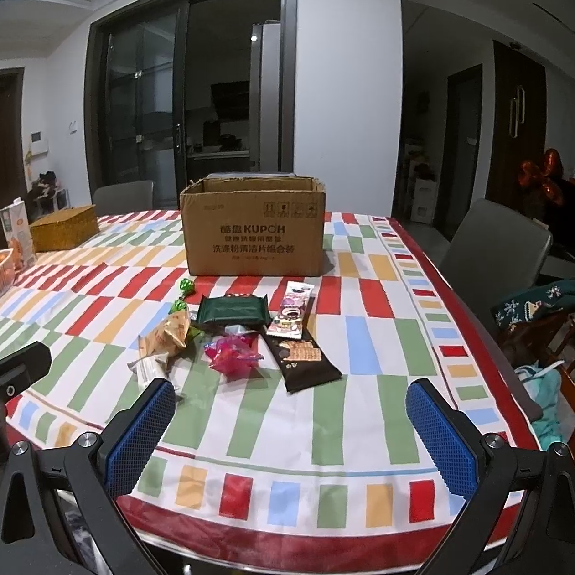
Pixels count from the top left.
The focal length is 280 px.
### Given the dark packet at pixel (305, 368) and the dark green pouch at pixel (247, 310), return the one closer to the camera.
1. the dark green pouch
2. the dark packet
2

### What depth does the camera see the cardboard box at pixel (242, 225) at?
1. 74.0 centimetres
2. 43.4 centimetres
2

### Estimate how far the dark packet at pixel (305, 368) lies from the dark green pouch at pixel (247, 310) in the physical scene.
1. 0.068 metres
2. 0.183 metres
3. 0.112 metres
3

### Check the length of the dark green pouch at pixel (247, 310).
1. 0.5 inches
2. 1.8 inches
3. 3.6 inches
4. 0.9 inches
3

